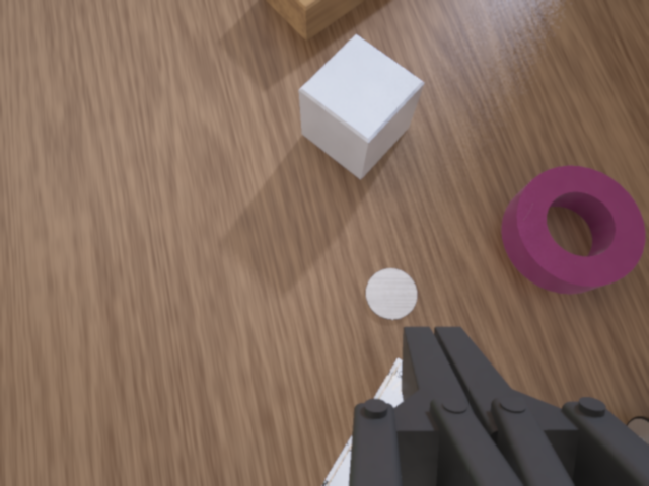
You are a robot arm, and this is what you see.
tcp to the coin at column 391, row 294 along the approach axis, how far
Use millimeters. 89
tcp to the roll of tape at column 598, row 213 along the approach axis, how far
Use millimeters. 101
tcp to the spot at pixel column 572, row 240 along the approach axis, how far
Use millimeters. 106
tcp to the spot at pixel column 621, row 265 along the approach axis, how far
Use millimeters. 80
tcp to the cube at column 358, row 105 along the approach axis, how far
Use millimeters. 95
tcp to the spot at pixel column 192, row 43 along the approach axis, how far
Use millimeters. 165
